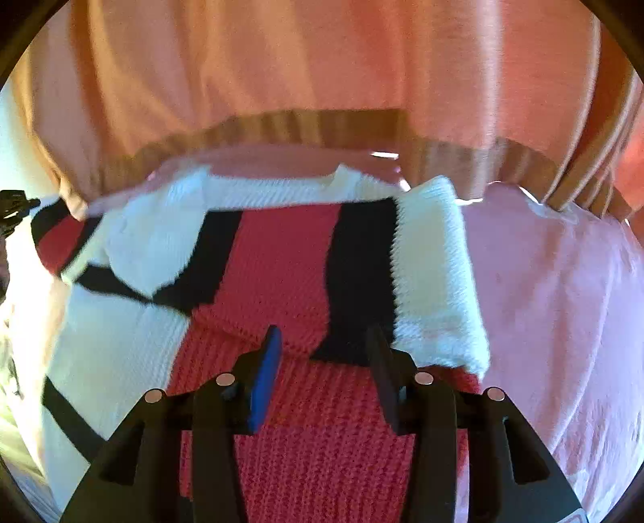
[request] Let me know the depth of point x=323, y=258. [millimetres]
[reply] approx. 201 mm
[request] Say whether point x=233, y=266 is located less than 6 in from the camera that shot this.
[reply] no
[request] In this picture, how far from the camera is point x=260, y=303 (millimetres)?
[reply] approx. 185 mm
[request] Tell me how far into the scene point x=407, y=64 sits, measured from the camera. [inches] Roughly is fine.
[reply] approx. 7 in
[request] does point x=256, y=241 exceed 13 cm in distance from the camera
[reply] yes
